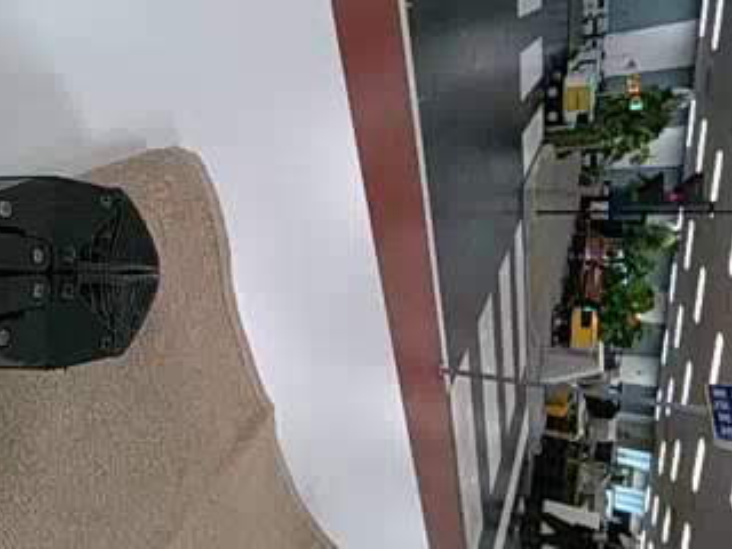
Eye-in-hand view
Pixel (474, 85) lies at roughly 413 centimeters from the camera.
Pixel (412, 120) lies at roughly 295 centimeters from the camera.
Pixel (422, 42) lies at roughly 302 centimeters from the camera.
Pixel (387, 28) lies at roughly 260 centimeters from the camera.
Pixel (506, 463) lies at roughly 620 centimeters from the camera.
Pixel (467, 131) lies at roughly 400 centimeters from the camera.
